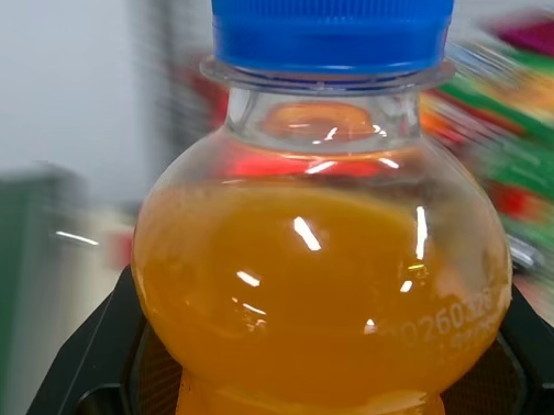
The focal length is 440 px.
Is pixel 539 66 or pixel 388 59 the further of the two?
pixel 539 66

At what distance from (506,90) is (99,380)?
0.355m

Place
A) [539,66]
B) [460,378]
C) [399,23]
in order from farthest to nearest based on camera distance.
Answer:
[539,66]
[460,378]
[399,23]

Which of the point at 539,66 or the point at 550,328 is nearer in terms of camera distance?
the point at 550,328

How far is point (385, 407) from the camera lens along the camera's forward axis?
0.206ft

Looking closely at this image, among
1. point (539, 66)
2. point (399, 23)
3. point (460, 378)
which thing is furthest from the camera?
point (539, 66)

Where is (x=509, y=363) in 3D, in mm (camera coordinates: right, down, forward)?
(34, 23, 64)

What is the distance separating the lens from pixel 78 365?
0.201 feet

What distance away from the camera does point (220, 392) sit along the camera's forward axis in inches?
2.62

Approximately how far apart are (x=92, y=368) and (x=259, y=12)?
0.054 meters

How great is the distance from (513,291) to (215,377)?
0.052 m

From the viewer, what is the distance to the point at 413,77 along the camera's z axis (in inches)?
2.41

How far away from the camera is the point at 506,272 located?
0.070 meters

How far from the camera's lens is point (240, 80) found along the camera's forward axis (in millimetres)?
65

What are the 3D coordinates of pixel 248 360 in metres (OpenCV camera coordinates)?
(-0.004, 0.022, 0.062)

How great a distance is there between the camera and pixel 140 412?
0.198ft

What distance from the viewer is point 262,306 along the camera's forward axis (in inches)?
2.38

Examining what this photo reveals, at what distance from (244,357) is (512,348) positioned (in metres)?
0.040

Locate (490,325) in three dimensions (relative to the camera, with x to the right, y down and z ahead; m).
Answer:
(0.032, 0.018, 0.066)

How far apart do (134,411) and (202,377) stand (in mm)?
11

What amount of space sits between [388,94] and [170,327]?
47 millimetres

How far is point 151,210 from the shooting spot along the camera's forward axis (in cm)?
7.0

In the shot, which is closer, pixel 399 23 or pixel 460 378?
pixel 399 23
